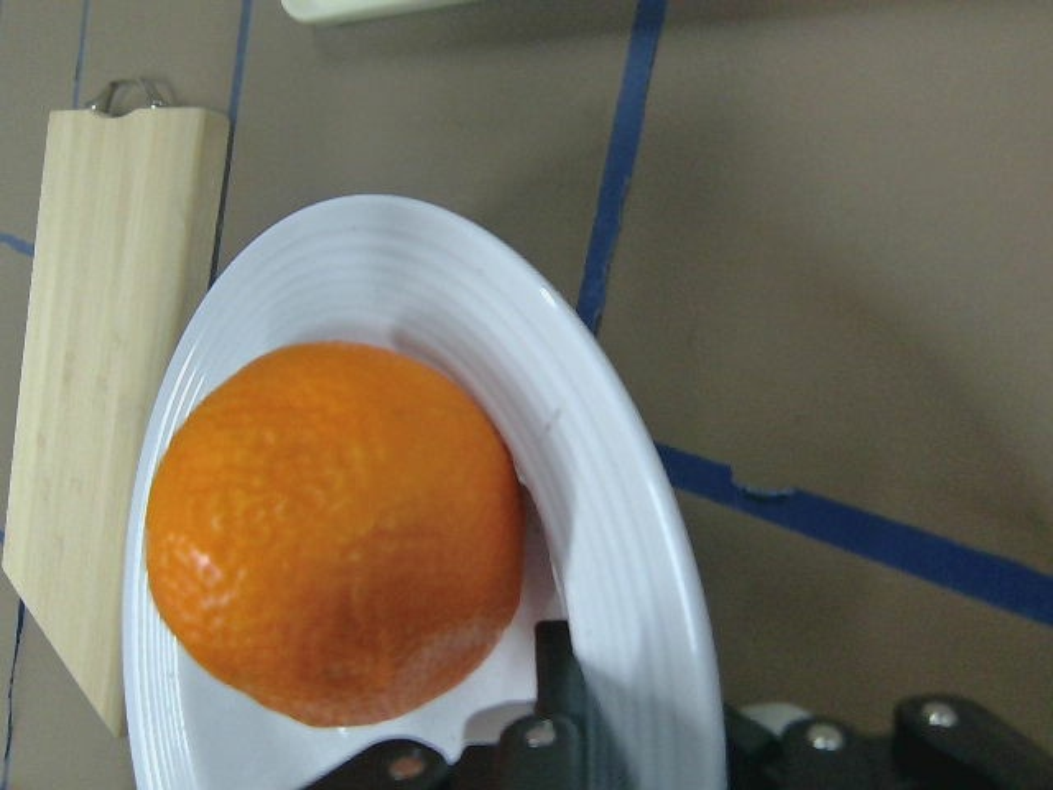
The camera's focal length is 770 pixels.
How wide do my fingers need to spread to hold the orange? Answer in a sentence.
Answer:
It's about 7.0cm across.
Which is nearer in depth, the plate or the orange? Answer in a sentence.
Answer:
Pretty sure it's the orange.
